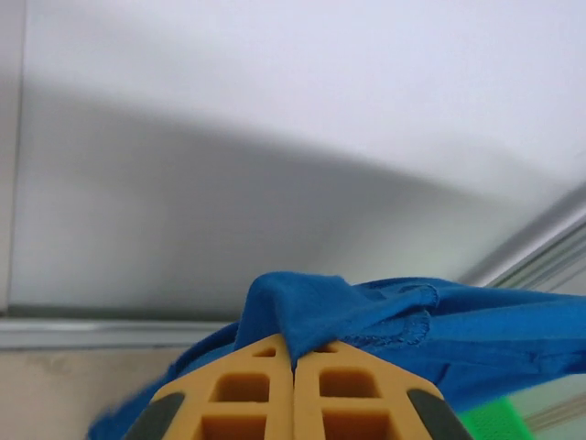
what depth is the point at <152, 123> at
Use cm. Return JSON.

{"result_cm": 39.6}

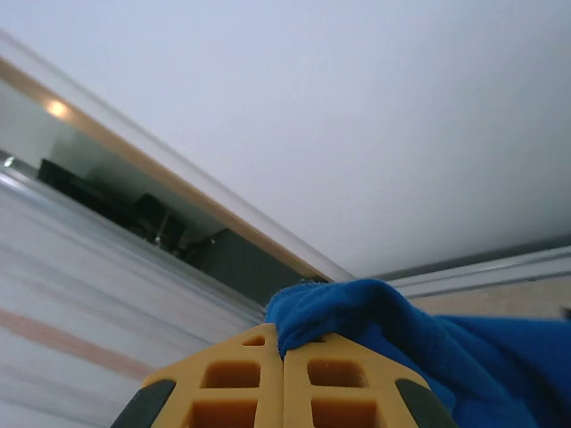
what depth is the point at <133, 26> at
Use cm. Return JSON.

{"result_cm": 46.5}

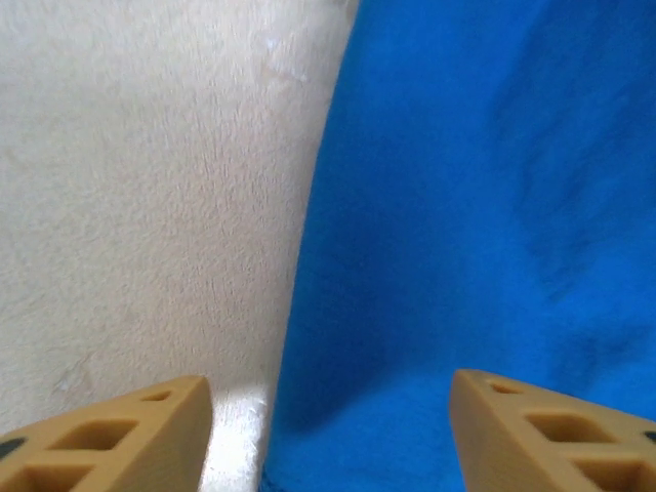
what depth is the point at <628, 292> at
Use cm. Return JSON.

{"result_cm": 11.9}

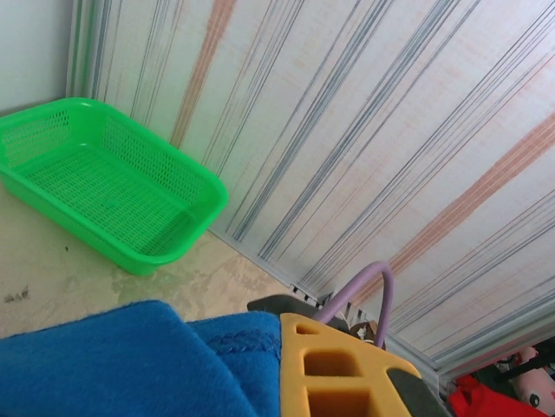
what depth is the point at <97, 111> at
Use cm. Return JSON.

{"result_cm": 68.7}

